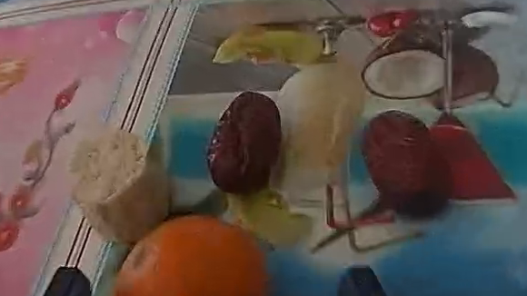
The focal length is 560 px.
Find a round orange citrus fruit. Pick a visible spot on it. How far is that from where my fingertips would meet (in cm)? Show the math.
Where the fingertips would meet: at (218, 288), depth: about 12.9 cm
Round orange citrus fruit: at (193, 283), depth: about 10.4 cm
Forward = object depth - fingertip depth = 10.4 - 12.9 = -2.5 cm
Right of the fingertips: about -0.5 cm
Down from the fingertips: about -0.8 cm
Distance = sqrt(forward^2 + right^2 + down^2) = sqrt((-2.5)^2 + (-0.5)^2 + (-0.8)^2) = 2.7 cm
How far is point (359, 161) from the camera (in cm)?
13.9
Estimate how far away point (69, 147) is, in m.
0.18
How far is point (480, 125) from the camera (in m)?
0.13
